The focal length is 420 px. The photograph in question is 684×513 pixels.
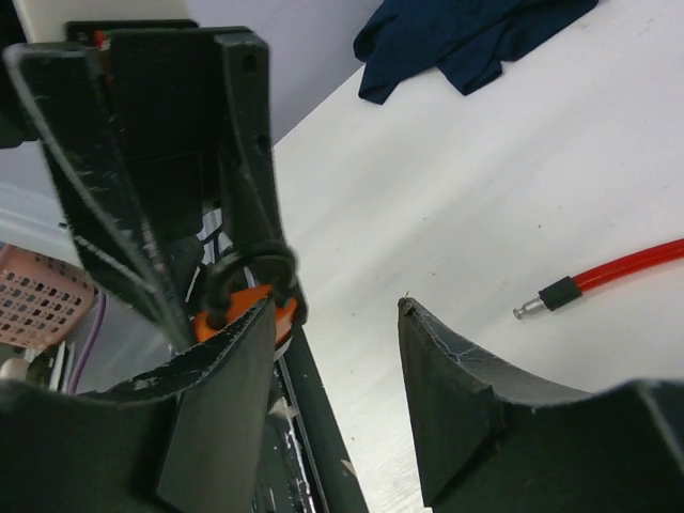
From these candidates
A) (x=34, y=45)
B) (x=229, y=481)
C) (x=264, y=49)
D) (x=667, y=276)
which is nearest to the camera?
(x=229, y=481)

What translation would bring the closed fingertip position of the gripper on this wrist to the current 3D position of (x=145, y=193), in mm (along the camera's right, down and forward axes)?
(-85, -45, 35)

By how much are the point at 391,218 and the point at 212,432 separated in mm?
400

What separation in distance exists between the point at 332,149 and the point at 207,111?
0.43m

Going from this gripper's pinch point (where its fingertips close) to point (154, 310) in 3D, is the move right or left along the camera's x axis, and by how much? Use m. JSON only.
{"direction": "left", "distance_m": 0.071}

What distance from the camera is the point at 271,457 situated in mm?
389

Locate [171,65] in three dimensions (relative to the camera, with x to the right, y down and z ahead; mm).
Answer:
(-65, -73, 158)

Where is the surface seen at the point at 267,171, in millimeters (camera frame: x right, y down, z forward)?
(-32, -37, 179)

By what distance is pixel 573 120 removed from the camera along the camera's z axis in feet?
1.27

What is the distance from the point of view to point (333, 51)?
68.4 centimetres

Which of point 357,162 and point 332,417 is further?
point 357,162

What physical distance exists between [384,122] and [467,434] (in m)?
0.53

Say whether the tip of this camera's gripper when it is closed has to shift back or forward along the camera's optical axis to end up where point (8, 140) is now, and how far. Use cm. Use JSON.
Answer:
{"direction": "forward", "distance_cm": 8.2}

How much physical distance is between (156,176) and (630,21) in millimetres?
470

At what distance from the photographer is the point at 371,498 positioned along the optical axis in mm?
322

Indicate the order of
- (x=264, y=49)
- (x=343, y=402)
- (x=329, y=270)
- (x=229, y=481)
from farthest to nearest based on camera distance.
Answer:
(x=329, y=270) > (x=343, y=402) > (x=264, y=49) > (x=229, y=481)

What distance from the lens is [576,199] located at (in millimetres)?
346

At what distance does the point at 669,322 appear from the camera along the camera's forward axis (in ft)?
0.88

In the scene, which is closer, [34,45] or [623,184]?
[34,45]

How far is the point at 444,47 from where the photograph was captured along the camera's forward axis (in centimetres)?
51.4

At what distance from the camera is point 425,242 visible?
1.362 ft

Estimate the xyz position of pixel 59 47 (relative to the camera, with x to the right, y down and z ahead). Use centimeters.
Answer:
(-9.1, -6.8, 13.3)

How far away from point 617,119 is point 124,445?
0.43m

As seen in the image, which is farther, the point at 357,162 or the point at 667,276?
the point at 357,162

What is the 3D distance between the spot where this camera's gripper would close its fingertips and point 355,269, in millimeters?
304

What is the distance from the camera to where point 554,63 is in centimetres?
43.5

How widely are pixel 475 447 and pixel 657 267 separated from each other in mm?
298
